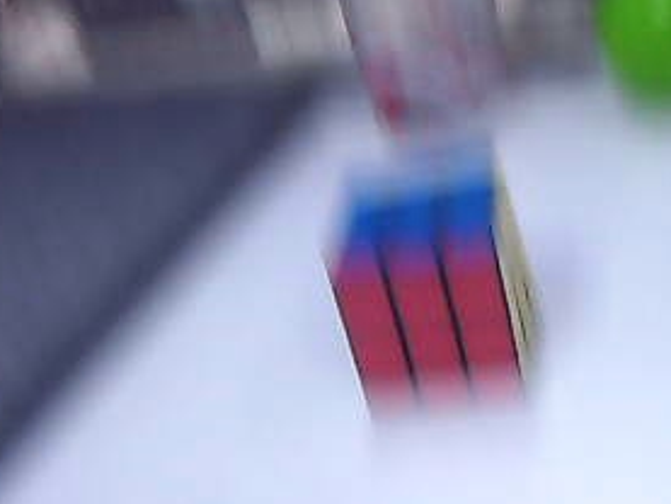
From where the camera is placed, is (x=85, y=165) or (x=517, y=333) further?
(x=85, y=165)

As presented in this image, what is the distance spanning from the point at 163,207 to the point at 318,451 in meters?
0.192

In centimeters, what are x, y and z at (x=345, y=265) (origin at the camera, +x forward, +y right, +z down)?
(36.4, 0.3, 0.4)

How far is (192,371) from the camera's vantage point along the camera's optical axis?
43.9 cm

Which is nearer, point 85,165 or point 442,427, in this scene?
point 442,427

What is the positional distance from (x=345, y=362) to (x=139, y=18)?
0.387 metres

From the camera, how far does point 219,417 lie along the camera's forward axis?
0.406 meters

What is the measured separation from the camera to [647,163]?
489mm

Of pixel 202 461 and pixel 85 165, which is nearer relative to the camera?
pixel 202 461

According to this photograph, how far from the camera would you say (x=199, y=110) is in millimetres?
624

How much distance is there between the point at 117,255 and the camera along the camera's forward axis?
49.8 centimetres

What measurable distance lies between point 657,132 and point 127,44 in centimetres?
35.0

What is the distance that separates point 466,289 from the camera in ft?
1.183

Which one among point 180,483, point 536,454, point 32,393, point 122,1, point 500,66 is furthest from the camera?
point 122,1

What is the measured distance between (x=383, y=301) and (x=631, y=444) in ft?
0.309

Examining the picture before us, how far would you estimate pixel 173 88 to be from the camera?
66.2 centimetres

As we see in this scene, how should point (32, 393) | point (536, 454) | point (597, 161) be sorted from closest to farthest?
point (536, 454), point (32, 393), point (597, 161)

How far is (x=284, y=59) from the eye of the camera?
2.169ft

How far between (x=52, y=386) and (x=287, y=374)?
0.297ft

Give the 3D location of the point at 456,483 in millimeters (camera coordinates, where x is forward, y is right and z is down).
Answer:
(340, 37, 72)

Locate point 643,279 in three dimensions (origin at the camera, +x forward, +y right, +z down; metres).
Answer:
(0.408, 0.116, 0.010)

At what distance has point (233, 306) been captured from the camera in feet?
1.558

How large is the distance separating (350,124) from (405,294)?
0.877 ft
